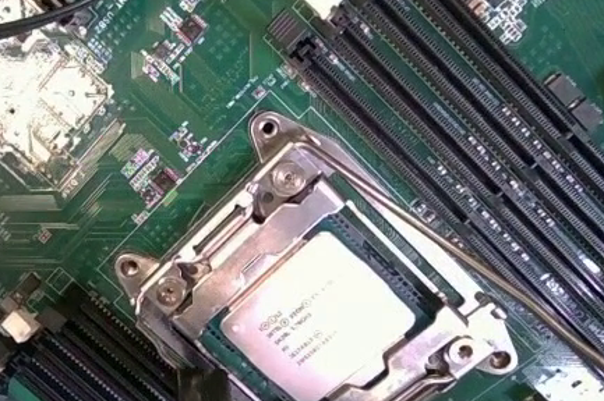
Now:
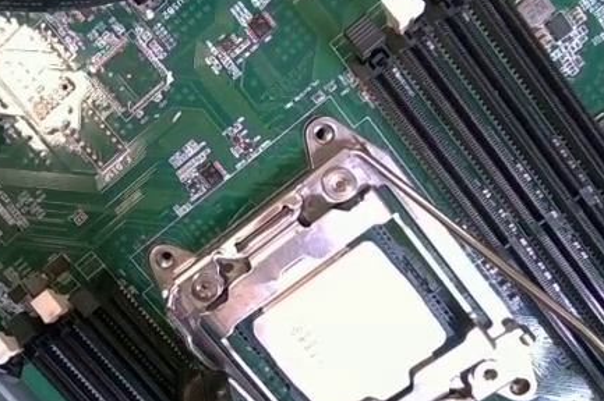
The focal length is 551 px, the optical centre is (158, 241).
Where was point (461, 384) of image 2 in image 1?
[438, 364]
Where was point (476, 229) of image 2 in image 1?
[434, 207]
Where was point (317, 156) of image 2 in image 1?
[265, 152]
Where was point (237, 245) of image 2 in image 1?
[196, 248]
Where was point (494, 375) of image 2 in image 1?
[469, 351]
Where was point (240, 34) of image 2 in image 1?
[173, 39]
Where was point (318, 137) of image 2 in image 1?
[265, 132]
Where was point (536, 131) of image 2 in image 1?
[482, 102]
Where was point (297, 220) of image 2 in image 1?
[251, 217]
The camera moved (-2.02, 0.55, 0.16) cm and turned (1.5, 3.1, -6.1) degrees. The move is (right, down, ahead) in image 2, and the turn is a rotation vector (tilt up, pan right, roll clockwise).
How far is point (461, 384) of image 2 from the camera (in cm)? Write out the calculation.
Same point in image 1: (438, 364)
Lens distortion: small
Without the rotation = (438, 364) rotated by (-1.5, -3.1, 6.1) degrees = (388, 403)
Disparity in x = 388 - 461 = -73 px
Pixels from centre = 388 - 158 = 230 px
Depth = (focal length * move right - pixels from centre * move ahead) / disparity = (551 * (-2.02) - 230 * 0.16) / (-73) = (-1113.02 - 36.8) / (-73) = -1149.82 / (-73) = 15.8 cm
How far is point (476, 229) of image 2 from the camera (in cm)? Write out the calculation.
Same point in image 1: (434, 207)
Lens distortion: small
Without the rotation = (434, 207) rotated by (-1.5, -3.1, 6.1) degrees = (399, 249)
Disparity in x = 399 - 476 = -77 px
Pixels from centre = 399 - 158 = 241 px
Depth = (focal length * move right - pixels from centre * move ahead) / disparity = (551 * (-2.02) - 241 * 0.16) / (-77) = (-1113.02 - 38.56) / (-77) = -1151.58 / (-77) = 15.0 cm
